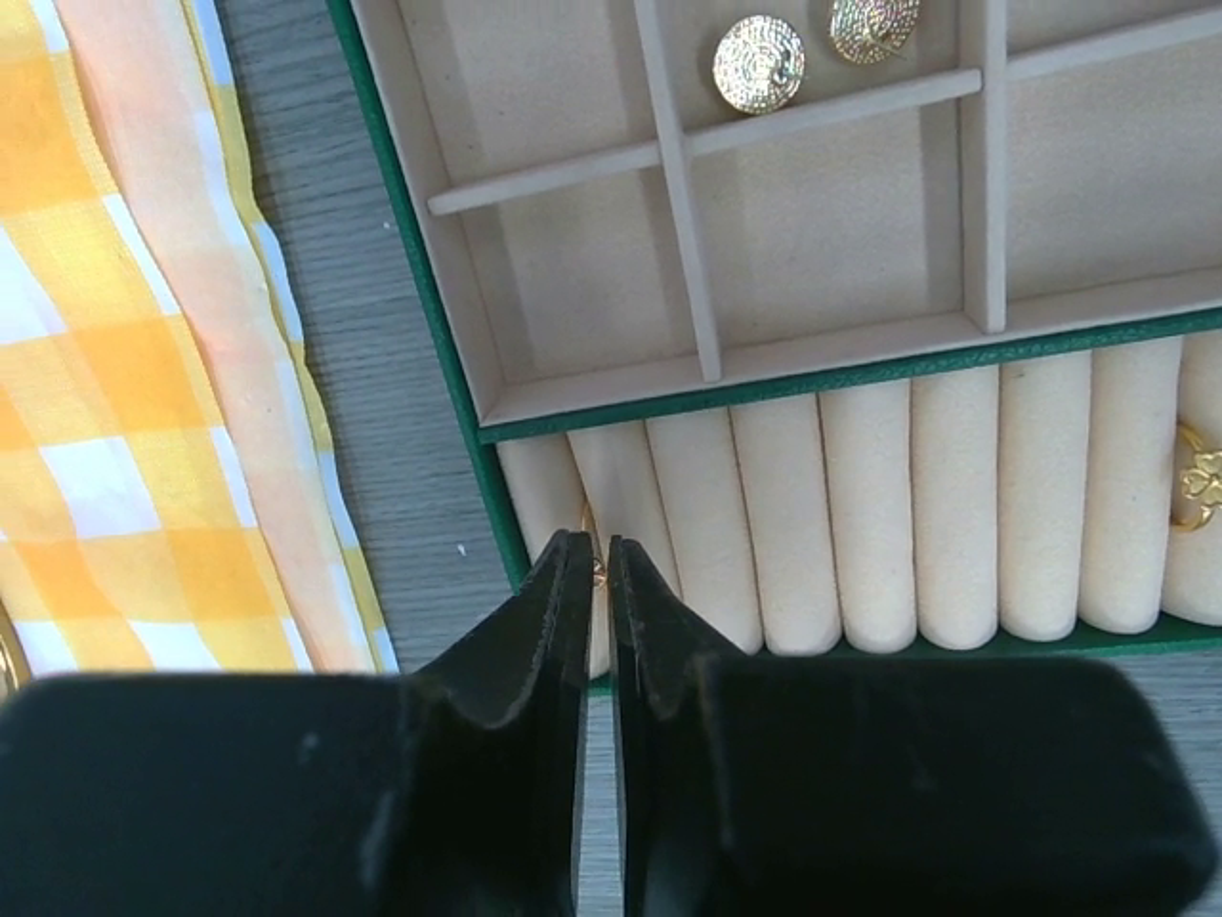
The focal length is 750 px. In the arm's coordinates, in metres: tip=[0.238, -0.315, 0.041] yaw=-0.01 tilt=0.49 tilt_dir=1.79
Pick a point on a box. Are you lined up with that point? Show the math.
Box: at (631, 249)
Spot straight below the gripper: (605, 515)
Error right in the picture: about 0.004 m
Error up in the picture: about 0.056 m
Picture right, in the arm's axes = (cos(yaw), sin(yaw)) = (cos(-0.01), sin(-0.01)) = (1.000, -0.010)
Picture up, in the arm's axes = (-sin(yaw), cos(yaw)) = (0.010, 1.000)
Move = error right * picture right + error up * picture up = 0.004 * (1.000, -0.010) + 0.056 * (0.010, 1.000) = (0.005, 0.056) m
Goal = tip + move = (0.238, -0.315) + (0.005, 0.056) = (0.243, -0.259) m
Length of the move = sqrt(0.005^2 + 0.056^2) = 0.056 m
Lined up (within 0.02 m)? 0.056 >= 0.02, so no
